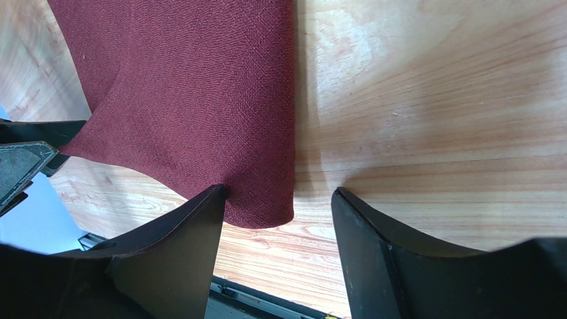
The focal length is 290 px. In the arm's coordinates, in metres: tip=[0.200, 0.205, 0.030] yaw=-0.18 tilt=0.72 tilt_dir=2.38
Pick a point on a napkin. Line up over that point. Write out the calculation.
Napkin: pixel (186, 86)
Spot straight below the gripper: (288, 183)
Error right in the image ≈ -0.070 m
Error up in the image ≈ 0.043 m
Image right, in the arm's axes = (cos(yaw), sin(yaw)) = (cos(-0.18), sin(-0.18)) = (0.984, -0.179)
Image up, in the arm's axes = (-sin(yaw), cos(yaw)) = (0.179, 0.984)
Move = error right × image right + error up × image up = -0.070 × (0.984, -0.179) + 0.043 × (0.179, 0.984) = (-0.061, 0.055) m
New position = tip + move = (0.200, 0.205) + (-0.061, 0.055) = (0.139, 0.260) m
Distance to move = √((-0.061)² + 0.055²) = 0.082 m
Lined up already (within 0.02 m)? 0.082 ≥ 0.02, so no
